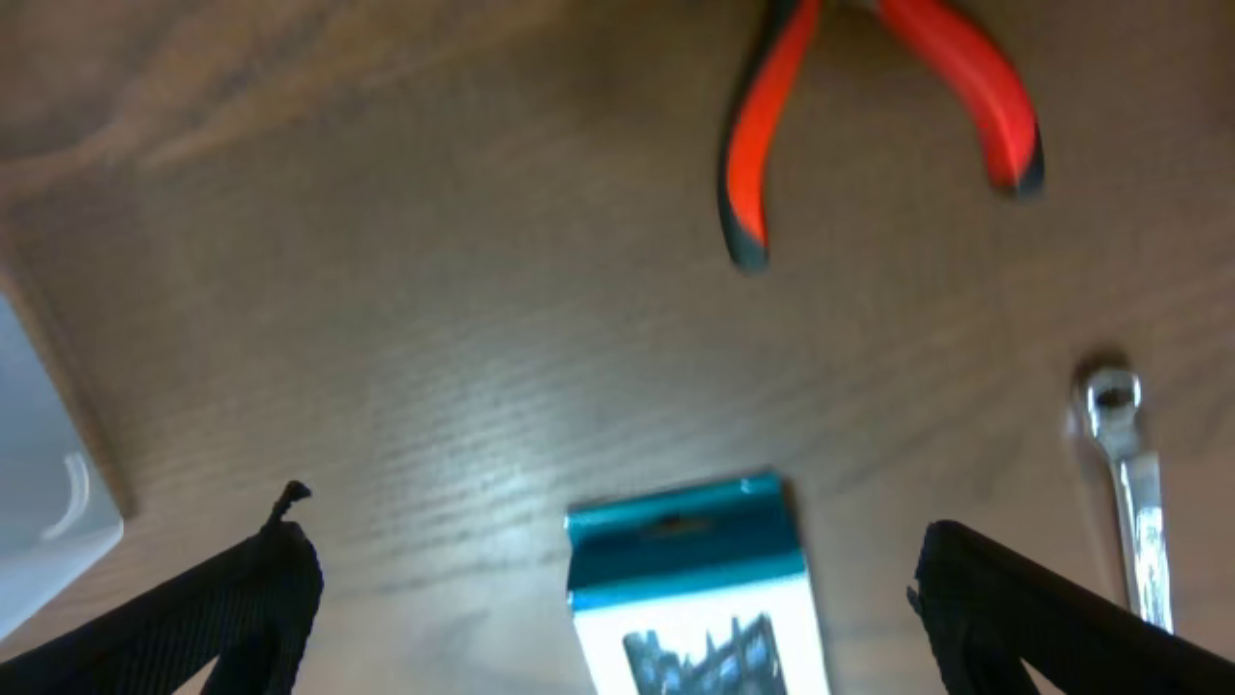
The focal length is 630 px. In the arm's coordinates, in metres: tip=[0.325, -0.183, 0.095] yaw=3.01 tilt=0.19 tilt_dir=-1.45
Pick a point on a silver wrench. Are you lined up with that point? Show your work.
Silver wrench: at (1112, 385)
Where the gripper would land: (629, 371)
Offset right in the image ≈ 0.144 m
Offset up in the image ≈ 0.001 m
Image right, in the arm's axes = (cos(yaw), sin(yaw)) = (cos(3.01), sin(3.01)) = (-0.991, 0.131)
Image up, in the arm's axes = (-sin(yaw), cos(yaw)) = (-0.131, -0.991)
Move = offset right × image right + offset up × image up = 0.144 × (-0.991, 0.131) + 0.001 × (-0.131, -0.991) = (-0.143, 0.018) m
New position = tip + move = (0.325, -0.183) + (-0.143, 0.018) = (0.182, -0.165) m
Length of the move = √((-0.143)² + 0.018²) = 0.144 m
Lined up (within 0.02 m)? 0.144 ≥ 0.02, so no
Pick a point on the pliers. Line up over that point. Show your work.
Pliers: at (936, 31)
Where the gripper would land: (629, 371)
Offset right in the image ≈ 0.076 m
Offset up in the image ≈ 0.095 m
Image right, in the arm's axes = (cos(yaw), sin(yaw)) = (cos(3.01), sin(3.01)) = (-0.991, 0.131)
Image up, in the arm's axes = (-sin(yaw), cos(yaw)) = (-0.131, -0.991)
Move = offset right × image right + offset up × image up = 0.076 × (-0.991, 0.131) + 0.095 × (-0.131, -0.991) = (-0.088, -0.084) m
New position = tip + move = (0.325, -0.183) + (-0.088, -0.084) = (0.237, -0.267) m
Length of the move = √((-0.088)² + (-0.084)²) = 0.122 m
Lined up before moving (within 0.02 m)? 0.122 ≥ 0.02, so no
